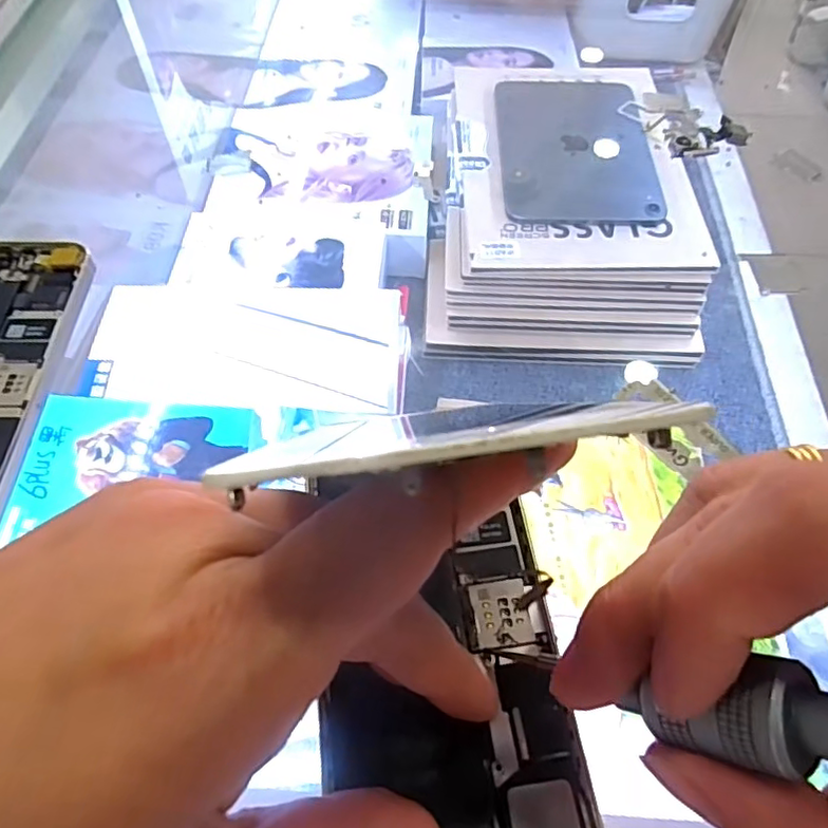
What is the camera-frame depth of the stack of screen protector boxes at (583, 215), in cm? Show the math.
Edge pixels: (576, 68), (576, 360)
Real size across the line of sight ≈ 27.7 cm
Size in the image = 360 - 68 = 292 px
Focal length ≈ 610 px
Distance from the camera = focal length * real size / size in the image = 610 * 27.7 / 292 = 57.9 cm
